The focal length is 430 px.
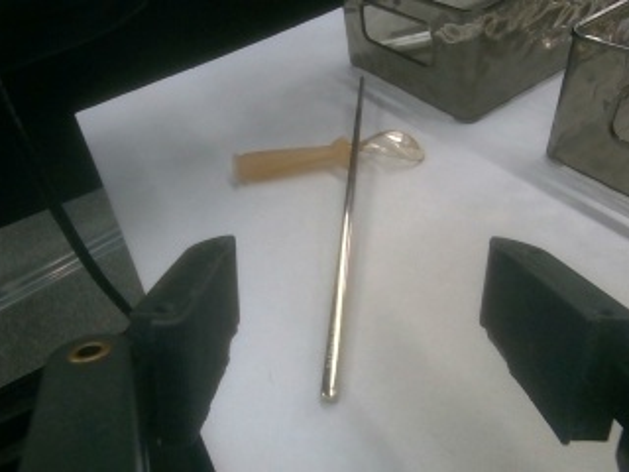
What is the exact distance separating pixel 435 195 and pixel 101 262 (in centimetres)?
121.0

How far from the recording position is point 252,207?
280mm

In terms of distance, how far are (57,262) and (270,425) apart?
1.34 metres

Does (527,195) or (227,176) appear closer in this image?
(527,195)

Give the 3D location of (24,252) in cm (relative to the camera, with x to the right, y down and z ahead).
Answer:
(-91.2, 5.2, 135.2)

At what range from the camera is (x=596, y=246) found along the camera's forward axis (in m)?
0.21

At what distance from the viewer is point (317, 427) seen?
176mm

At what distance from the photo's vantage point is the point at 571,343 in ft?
0.23

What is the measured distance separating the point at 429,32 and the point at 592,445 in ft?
0.81

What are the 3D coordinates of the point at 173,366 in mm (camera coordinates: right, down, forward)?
(-22, 21, 68)

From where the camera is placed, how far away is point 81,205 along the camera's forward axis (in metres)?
1.40

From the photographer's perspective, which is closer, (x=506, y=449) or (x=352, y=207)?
(x=506, y=449)

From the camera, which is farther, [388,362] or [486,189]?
[486,189]

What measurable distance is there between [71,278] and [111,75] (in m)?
0.58

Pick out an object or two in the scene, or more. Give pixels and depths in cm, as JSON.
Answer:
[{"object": "long metal rod", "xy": [344, 236], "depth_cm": 24.3}, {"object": "wooden-handled spoon", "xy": [299, 160], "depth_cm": 28.9}]

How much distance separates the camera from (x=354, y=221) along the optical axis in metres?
0.26

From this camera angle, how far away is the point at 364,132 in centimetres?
31.6

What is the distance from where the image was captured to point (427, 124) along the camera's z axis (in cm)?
30.7
